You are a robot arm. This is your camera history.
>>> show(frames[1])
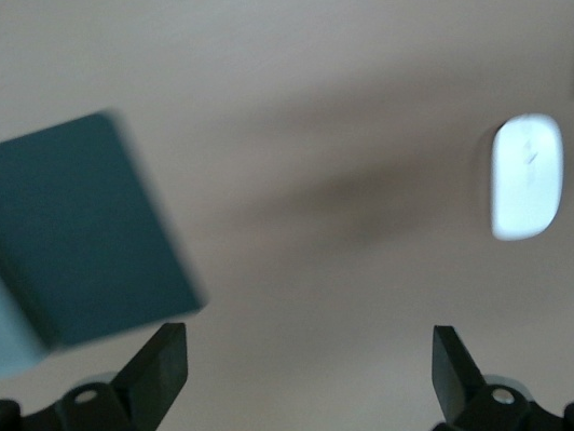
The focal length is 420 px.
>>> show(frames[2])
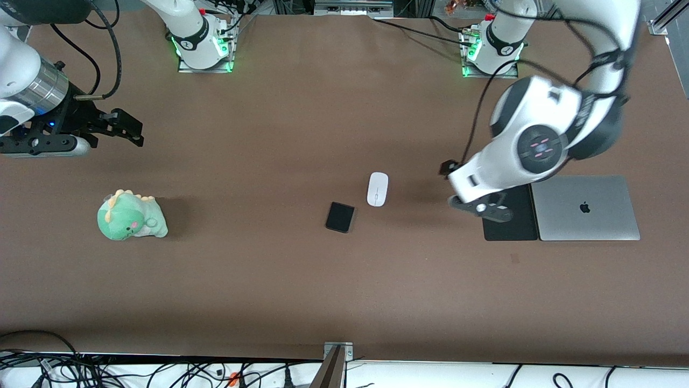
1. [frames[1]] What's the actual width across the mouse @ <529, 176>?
About 0.065 metres, judging by the image.
